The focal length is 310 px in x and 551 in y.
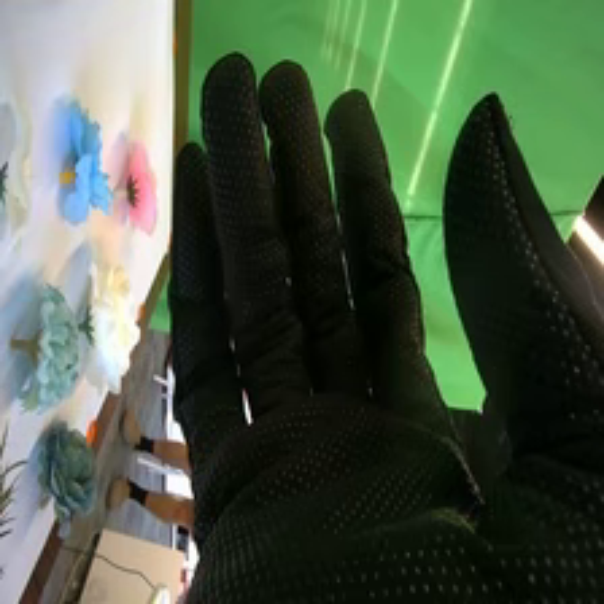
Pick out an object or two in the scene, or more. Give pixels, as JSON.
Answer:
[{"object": "pink flower", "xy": [138, 187]}, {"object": "white flower", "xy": [111, 324]}, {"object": "blue flower", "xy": [84, 160]}]

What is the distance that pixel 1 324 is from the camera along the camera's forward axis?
20.6cm
